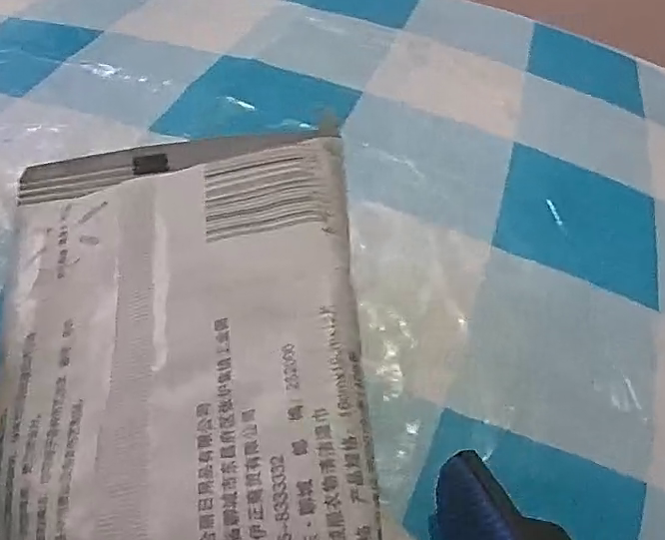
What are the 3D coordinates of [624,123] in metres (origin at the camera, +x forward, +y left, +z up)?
(0.234, -0.125, 0.061)

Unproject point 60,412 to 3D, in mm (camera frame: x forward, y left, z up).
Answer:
(106, 51, -27)

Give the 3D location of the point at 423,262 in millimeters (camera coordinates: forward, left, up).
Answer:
(168, -25, 2)

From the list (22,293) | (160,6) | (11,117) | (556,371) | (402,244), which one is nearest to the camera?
(22,293)

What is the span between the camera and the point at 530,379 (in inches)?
5.79

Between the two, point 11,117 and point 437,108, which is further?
point 437,108

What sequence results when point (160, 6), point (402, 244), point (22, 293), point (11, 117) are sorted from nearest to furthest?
point (22, 293) → point (402, 244) → point (11, 117) → point (160, 6)

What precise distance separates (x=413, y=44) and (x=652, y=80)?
0.416 feet

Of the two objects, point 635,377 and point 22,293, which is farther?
point 635,377

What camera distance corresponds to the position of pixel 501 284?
6.54 inches

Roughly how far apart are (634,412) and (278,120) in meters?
0.14

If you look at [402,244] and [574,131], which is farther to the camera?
[574,131]

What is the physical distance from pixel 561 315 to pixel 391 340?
51mm

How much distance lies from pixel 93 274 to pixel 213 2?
0.588 feet

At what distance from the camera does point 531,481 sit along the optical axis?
0.424 ft

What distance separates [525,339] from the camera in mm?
155

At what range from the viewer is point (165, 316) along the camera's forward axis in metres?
0.12

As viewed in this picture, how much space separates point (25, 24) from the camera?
0.780 ft

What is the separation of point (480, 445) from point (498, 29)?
21.0cm

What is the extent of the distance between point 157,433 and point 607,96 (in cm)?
23.6

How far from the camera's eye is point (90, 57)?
22.0 centimetres

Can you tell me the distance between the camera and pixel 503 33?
0.27 m

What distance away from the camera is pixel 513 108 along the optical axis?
0.743ft
